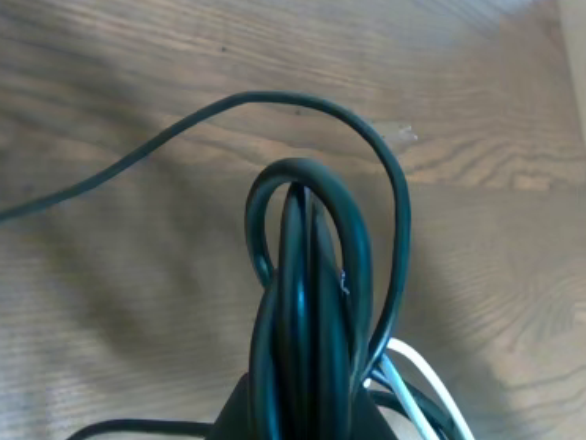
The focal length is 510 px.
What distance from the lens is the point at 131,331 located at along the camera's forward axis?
0.906ft

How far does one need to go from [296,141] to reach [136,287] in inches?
6.55

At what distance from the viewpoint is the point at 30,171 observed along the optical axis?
0.845ft

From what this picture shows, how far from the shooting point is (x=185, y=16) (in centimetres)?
33.7

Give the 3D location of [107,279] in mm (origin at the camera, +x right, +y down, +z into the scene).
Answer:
(-98, 32, 273)

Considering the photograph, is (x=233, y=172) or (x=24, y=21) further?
(x=233, y=172)

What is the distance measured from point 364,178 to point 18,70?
0.26 meters

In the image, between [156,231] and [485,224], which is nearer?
[156,231]

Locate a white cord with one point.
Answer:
(451, 406)

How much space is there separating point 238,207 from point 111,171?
8.6cm

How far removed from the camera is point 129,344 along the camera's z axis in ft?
0.90

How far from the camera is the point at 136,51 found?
308 mm

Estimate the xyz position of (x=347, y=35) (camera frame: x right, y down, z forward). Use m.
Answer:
(0.048, -0.162, 0.449)

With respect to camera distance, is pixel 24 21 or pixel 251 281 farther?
pixel 251 281

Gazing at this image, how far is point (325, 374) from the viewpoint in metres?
0.07

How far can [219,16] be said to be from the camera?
1.170ft

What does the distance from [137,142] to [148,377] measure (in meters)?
0.13

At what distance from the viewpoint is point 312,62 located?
0.41 meters
